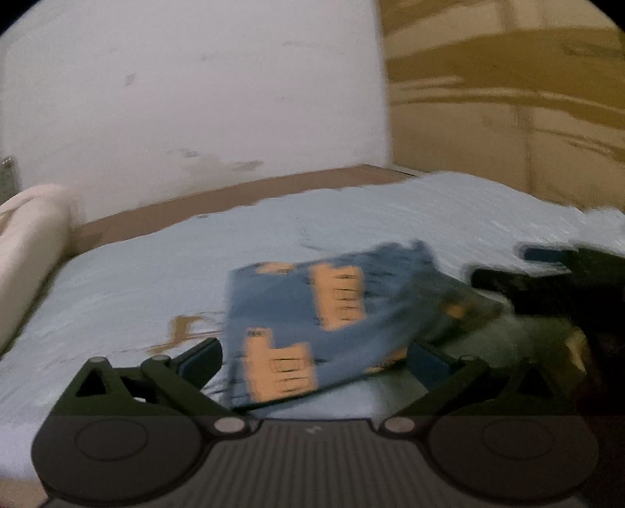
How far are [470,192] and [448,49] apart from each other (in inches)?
29.48

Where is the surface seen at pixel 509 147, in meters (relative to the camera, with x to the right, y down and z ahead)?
(0.647, -0.415, 0.743)

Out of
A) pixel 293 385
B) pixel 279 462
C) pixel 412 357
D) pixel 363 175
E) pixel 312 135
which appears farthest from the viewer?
pixel 312 135

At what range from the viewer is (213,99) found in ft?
3.800

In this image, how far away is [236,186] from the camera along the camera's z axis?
1.311m

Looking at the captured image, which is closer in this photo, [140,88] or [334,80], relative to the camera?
[140,88]

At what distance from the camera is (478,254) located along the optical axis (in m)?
0.346

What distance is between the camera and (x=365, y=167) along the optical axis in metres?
1.409

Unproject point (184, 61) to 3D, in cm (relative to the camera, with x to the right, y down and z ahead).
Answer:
(-63.5, -101.5, 102.3)

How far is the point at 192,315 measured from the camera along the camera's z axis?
290 millimetres

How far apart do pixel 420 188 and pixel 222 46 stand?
47.27 inches

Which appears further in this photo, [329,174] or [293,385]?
[329,174]

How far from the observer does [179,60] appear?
1.010 metres

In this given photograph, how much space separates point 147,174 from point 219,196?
0.468 metres

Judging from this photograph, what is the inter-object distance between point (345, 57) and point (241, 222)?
125.4 centimetres

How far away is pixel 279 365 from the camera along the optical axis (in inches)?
7.60

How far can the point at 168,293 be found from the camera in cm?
34.6

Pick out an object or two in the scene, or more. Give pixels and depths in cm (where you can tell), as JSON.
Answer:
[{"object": "pants", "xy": [324, 324]}, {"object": "pale blue bedspread", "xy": [156, 281], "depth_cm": 38.3}]
